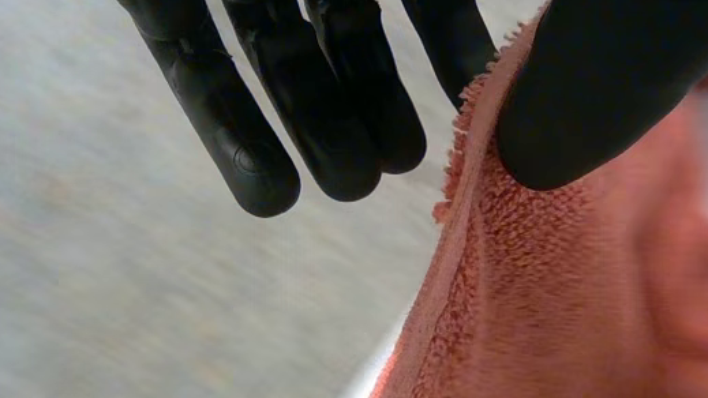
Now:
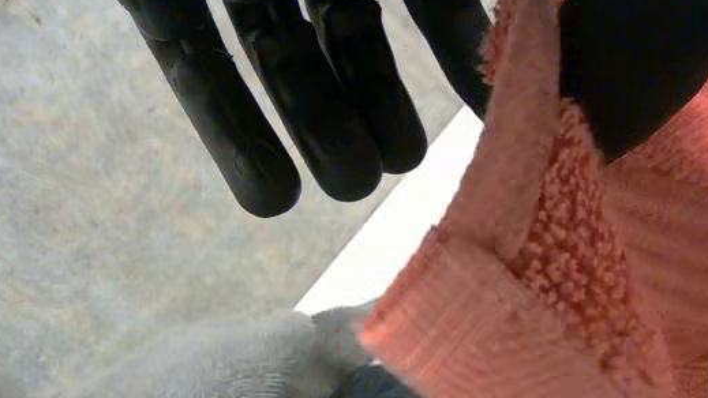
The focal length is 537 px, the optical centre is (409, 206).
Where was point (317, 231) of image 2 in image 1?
[330, 372]
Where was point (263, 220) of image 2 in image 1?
[280, 366]
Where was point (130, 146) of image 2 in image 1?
[158, 308]
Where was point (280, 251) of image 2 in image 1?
[296, 394]
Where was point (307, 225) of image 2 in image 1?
[321, 368]
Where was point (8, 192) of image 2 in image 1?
[50, 360]
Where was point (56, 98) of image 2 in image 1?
[94, 272]
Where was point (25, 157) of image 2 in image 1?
[66, 326]
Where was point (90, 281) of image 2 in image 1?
out of view
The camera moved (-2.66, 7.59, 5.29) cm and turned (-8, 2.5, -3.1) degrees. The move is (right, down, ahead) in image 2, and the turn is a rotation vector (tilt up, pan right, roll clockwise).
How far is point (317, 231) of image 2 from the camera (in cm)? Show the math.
In image 1: (330, 372)
Lens distortion: small
Without the rotation = (330, 372) rotated by (8, -2.5, 3.1) degrees = (302, 289)
Disparity in y = 289 - 231 = 58 px
Pixels from centre = 289 - 206 = 83 px
Depth = (focal length * move down - pixels from centre * move ahead) / disparity = (537 * 7.59 - 83 * 5.29) / 58 = (4075.83 - 439.07) / 58 = 3636.76 / 58 = 62.7 cm
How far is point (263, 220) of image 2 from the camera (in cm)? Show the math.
In image 1: (280, 366)
Lens distortion: small
Without the rotation = (280, 366) rotated by (8, -2.5, 3.1) degrees = (253, 281)
Disparity in y = 281 - 220 = 61 px
Pixels from centre = 281 - 206 = 75 px
Depth = (focal length * move down - pixels from centre * move ahead) / disparity = (537 * 7.59 - 75 * 5.29) / 61 = (4075.83 - 396.75) / 61 = 3679.08 / 61 = 60.3 cm
